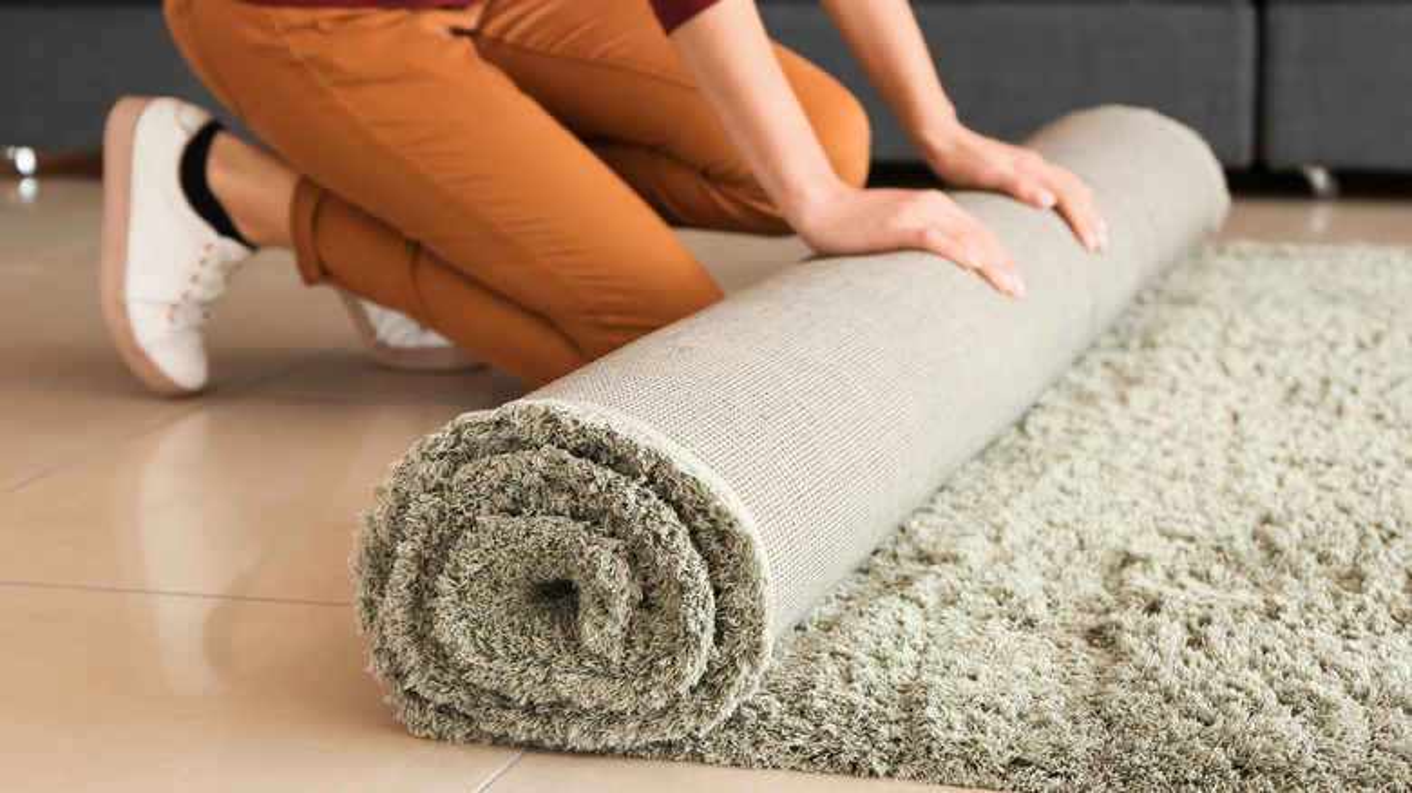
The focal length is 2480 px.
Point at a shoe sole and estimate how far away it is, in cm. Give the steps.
Pixel: (116, 245)
Edge pixels: (113, 107), (152, 390)
Size in the image = √((152 − 113)² + (390 − 107)²) = 286 px
Physical size ≈ 26.2 cm
Depth = focal length × physical size / size in the image = 2480 × 26.2 / 286 = 227.2 cm
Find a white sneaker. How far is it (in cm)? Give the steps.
Pixel: (158, 245)
Edge pixels: (143, 100), (172, 393)
Size in the image = √((172 − 143)² + (393 − 100)²) = 294 px
Physical size ≈ 27.0 cm
Depth = focal length × physical size / size in the image = 2480 × 27.0 / 294 = 227.8 cm
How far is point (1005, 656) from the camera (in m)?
1.654
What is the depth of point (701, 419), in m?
1.643
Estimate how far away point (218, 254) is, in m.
2.288
